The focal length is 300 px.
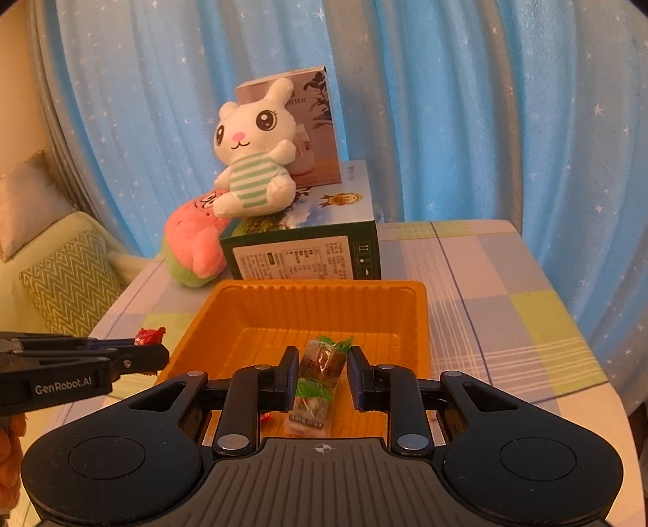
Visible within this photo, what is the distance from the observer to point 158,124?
76.9cm

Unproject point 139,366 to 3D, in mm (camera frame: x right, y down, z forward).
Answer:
(-106, 58, 146)

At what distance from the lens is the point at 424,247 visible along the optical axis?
507 mm

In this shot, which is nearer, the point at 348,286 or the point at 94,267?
the point at 348,286

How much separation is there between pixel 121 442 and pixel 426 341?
265 millimetres

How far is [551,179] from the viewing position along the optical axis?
1.648ft

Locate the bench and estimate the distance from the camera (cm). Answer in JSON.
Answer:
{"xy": [508, 284], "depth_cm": 39.6}

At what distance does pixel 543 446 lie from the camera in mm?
44

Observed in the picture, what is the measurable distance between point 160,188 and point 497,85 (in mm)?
1038

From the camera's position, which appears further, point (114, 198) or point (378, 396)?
point (114, 198)

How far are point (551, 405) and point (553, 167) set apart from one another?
49.3cm

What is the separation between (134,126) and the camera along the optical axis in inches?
32.27

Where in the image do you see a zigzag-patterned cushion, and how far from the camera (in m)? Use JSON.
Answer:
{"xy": [73, 284], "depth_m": 0.870}

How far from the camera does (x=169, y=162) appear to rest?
2.792ft

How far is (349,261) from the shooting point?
1.245 feet

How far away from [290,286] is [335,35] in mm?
449

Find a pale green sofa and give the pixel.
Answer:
[48,251]

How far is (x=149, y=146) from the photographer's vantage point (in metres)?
0.846

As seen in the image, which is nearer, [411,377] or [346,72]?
[411,377]

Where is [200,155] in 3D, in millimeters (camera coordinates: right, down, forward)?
(-333, -296, 748)
